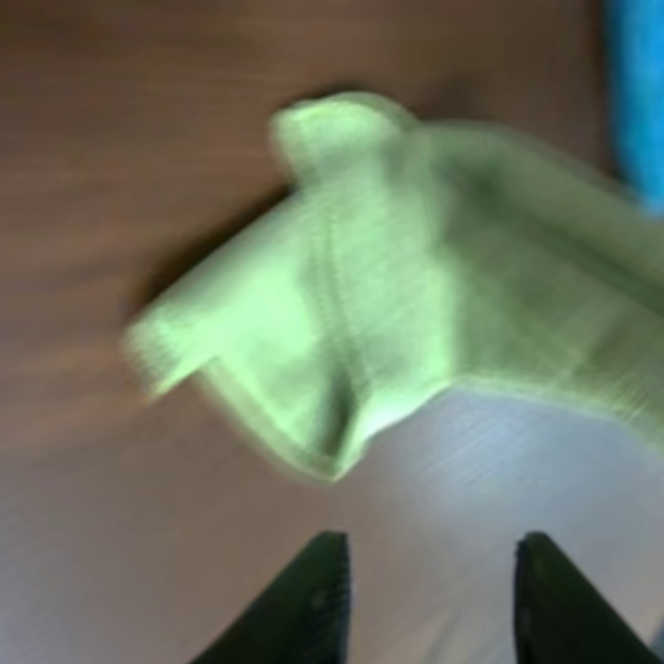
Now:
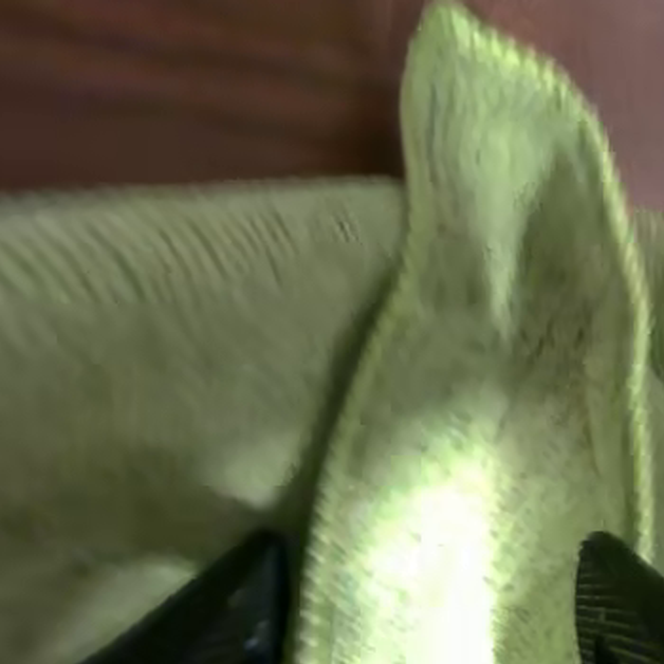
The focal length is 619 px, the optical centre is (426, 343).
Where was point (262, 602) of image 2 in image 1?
on the gripper
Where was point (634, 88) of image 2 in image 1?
[506, 116]
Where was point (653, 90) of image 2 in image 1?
[522, 112]
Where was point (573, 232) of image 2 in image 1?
[452, 199]
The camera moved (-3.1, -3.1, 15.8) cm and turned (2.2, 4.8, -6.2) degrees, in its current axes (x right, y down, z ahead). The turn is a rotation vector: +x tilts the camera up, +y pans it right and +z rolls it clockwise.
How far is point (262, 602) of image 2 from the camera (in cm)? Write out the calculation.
In image 1: it moves with the camera, so can't triangulate
Depth by eye ~ 8.5 cm
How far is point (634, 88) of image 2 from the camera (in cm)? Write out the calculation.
In image 1: (506, 116)
Lens distortion: small
With the camera's turn undone = (506, 116) rotated by (-2.2, -4.8, 6.2) degrees = (475, 151)
Parallax in x = 475 - 634 = -159 px
Pixels from centre = 475 - 426 = 49 px
Depth = (focal length * move right - pixels from centre * move ahead) / parallax = (619 * (-3.1) - 49 * 15.8) / (-159) = (-1918.9 - 774.2) / (-159) = -2693.1 / (-159) = 16.9 cm
